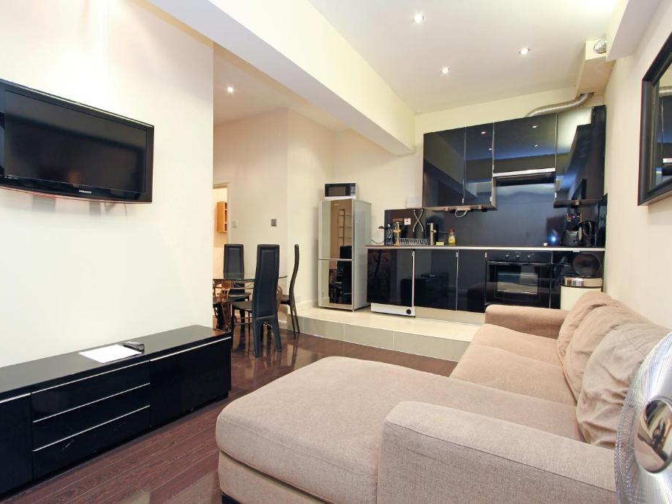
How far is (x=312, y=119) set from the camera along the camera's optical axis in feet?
17.9

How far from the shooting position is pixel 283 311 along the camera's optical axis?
195 inches

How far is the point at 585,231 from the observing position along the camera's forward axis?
12.8 ft

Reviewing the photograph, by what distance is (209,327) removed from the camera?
2920 mm

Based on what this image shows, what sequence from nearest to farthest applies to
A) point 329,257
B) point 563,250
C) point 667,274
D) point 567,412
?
point 567,412, point 667,274, point 563,250, point 329,257

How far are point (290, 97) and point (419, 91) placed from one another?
5.63 ft

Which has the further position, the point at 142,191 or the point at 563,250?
the point at 563,250

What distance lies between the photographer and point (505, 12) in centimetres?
295

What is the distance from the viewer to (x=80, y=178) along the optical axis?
2.03m

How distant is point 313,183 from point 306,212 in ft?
1.74

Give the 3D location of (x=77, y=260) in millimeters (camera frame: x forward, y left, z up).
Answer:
(2122, 1652, -56)

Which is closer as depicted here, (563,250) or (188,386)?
(188,386)

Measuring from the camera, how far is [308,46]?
9.29ft

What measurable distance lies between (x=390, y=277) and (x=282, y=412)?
12.1 feet

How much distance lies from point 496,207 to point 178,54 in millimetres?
4099

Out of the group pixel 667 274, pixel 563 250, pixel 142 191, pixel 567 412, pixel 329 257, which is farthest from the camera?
pixel 329 257

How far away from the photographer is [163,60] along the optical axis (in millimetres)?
2606

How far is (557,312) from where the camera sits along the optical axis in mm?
2603

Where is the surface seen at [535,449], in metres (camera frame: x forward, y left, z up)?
(0.80, -0.46, -0.46)

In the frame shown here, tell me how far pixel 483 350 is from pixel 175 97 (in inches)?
115

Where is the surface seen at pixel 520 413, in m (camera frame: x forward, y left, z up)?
(1.31, -0.70, -0.62)

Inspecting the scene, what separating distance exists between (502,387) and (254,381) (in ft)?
6.40

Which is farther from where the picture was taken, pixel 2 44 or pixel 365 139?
pixel 365 139
